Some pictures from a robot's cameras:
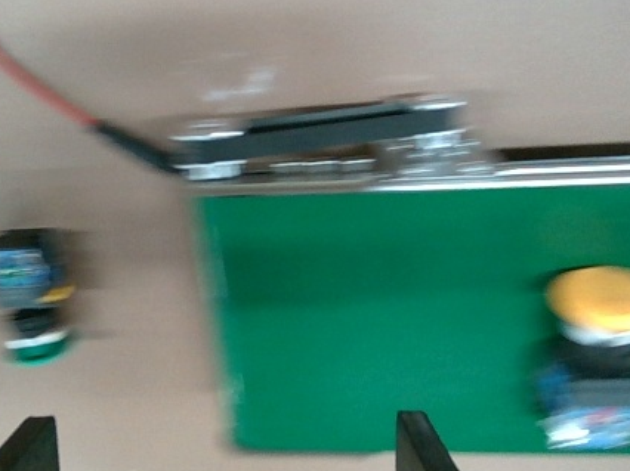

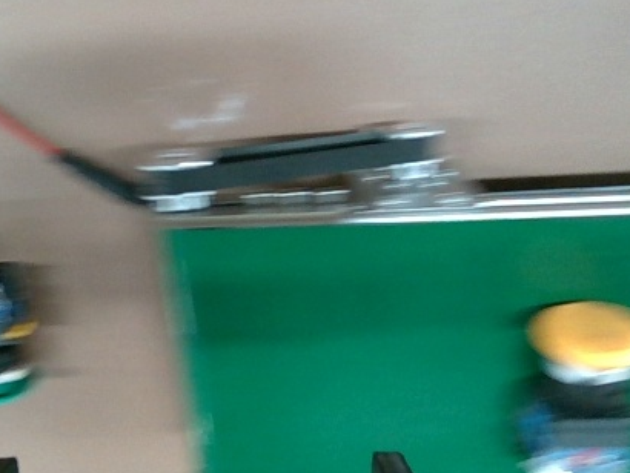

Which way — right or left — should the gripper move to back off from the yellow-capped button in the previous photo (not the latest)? Left.
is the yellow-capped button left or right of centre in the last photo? Right.
